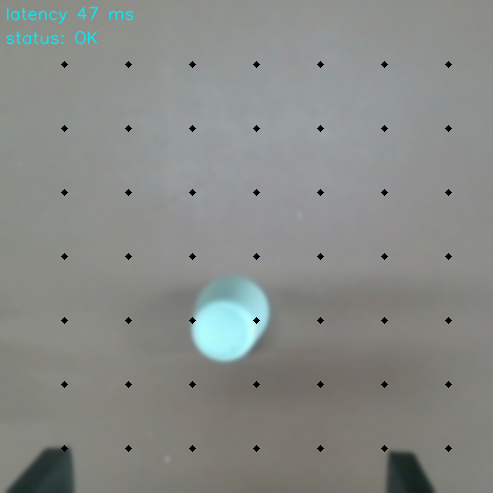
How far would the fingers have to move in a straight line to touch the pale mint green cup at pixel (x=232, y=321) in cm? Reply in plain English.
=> Distance from the fingertips to the pale mint green cup at pixel (x=232, y=321): 30 centimetres.
